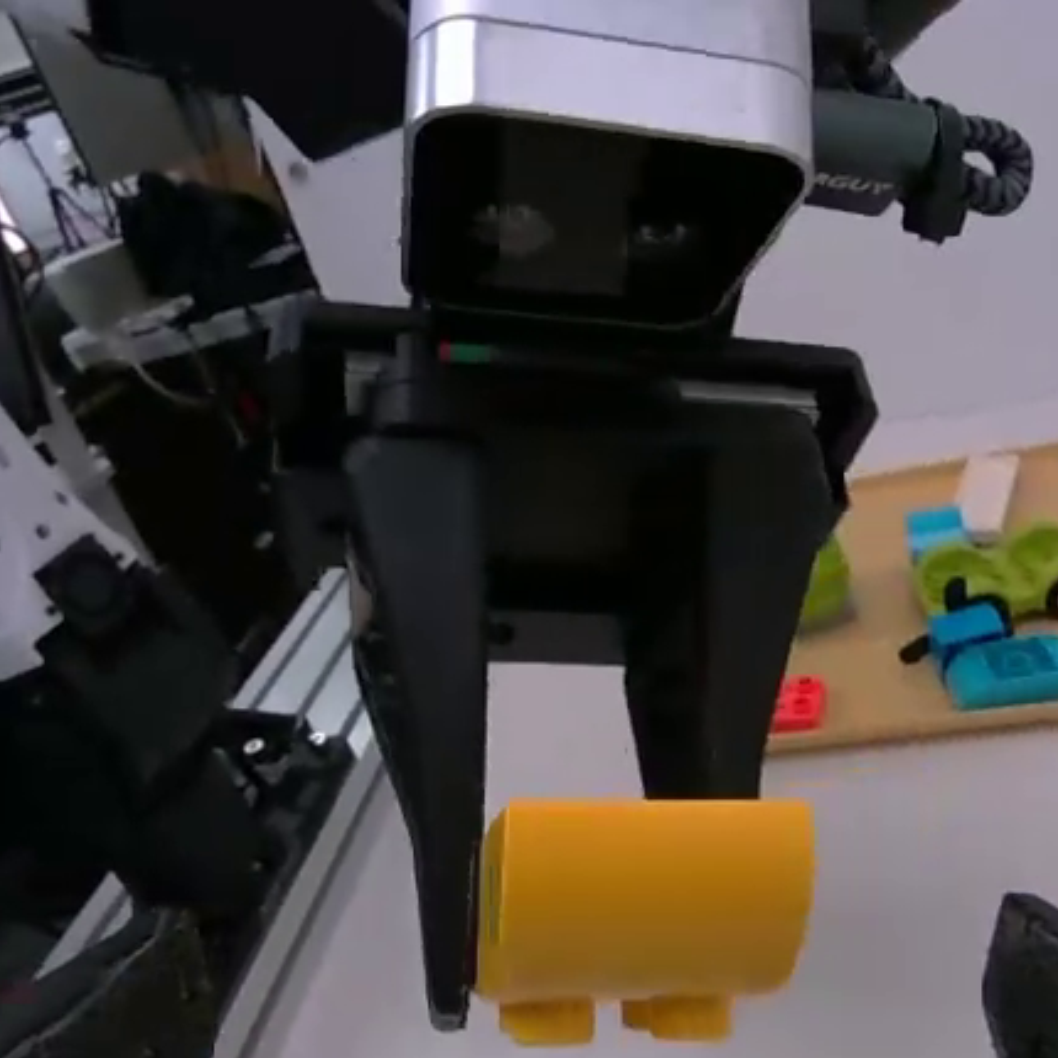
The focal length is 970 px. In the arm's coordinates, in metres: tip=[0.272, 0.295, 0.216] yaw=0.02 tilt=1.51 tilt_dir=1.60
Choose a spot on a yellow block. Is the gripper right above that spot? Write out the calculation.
Yellow block: at (645, 899)
Going straight down, the gripper lands at: (598, 955)
Gap right in the picture ≈ 0.006 m
Gap up in the picture ≈ 0.000 m
Picture right, in the arm's axes = (cos(yaw), sin(yaw)) = (cos(0.02), sin(0.02)) = (1.000, 0.020)
Picture up, in the arm's axes = (-sin(yaw), cos(yaw)) = (-0.020, 1.000)
Move = gap right × picture right + gap up × picture up = 0.006 × (1.000, 0.020) + 0.000 × (-0.020, 1.000) = (0.006, 0.000) m
Goal = tip + move = (0.272, 0.295) + (0.006, 0.000) = (0.278, 0.295) m
Distance to move = √(0.006² + 0.000²) = 0.006 m
Lined up (within 0.02 m)? 0.006 < 0.02, so yes
